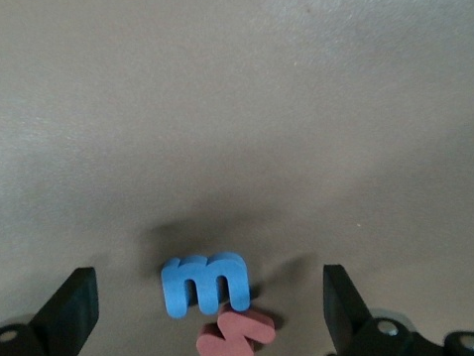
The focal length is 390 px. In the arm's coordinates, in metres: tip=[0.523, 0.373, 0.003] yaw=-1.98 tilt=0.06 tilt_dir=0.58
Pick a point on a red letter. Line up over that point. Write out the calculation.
Red letter: pixel (234, 339)
Spot straight below the gripper: (211, 271)
Offset right in the picture ≈ 0.009 m
Offset up in the picture ≈ -0.031 m
Picture right, in the arm's axes = (cos(yaw), sin(yaw)) = (cos(-1.98), sin(-1.98)) = (-0.398, -0.917)
Picture up, in the arm's axes = (-sin(yaw), cos(yaw)) = (0.917, -0.398)
Move = offset right · picture right + offset up · picture up = 0.009 · (-0.398, -0.917) + (-0.031) · (0.917, -0.398) = (-0.032, 0.004) m
New position = tip + move = (0.523, 0.373) + (-0.032, 0.004) = (0.491, 0.377) m
Distance to move = √((-0.032)² + 0.004²) = 0.032 m
Lined up before moving (within 0.02 m)? 0.032 ≥ 0.02, so no
